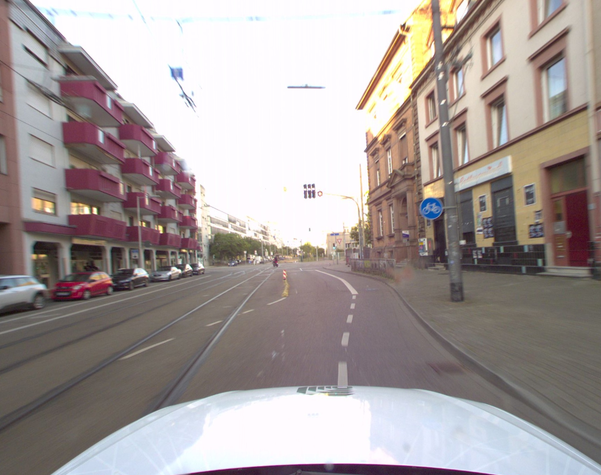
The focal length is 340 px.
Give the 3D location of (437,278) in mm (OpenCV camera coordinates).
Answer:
(6331, 1843, 15145)

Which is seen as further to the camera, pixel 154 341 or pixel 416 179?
pixel 416 179

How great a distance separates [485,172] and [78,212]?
80.5 feet

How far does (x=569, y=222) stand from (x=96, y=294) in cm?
2203

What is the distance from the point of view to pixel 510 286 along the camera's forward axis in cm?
1038

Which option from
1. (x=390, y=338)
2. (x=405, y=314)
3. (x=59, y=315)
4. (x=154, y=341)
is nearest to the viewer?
(x=390, y=338)

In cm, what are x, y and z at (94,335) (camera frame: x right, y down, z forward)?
(-475, 227, 808)

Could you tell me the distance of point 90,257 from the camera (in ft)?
103

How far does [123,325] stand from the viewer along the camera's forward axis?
9257 millimetres

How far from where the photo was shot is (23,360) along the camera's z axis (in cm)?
621

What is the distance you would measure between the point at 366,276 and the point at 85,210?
19870 millimetres

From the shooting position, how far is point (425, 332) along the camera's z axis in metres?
6.64

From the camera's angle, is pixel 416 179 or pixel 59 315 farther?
pixel 416 179

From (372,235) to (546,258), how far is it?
67.6 feet

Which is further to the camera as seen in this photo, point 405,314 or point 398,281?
point 398,281

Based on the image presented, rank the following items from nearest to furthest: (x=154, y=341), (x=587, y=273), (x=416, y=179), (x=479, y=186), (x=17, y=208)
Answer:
(x=154, y=341) → (x=587, y=273) → (x=479, y=186) → (x=17, y=208) → (x=416, y=179)

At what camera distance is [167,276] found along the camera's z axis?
31.8 metres

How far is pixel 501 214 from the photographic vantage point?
13569 millimetres

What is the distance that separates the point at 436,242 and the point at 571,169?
852 centimetres

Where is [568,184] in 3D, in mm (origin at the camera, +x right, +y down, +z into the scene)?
(9422, -1825, 11459)

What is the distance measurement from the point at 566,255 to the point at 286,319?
31.4ft

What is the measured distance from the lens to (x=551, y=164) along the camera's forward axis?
1100cm

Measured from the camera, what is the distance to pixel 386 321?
7700 mm
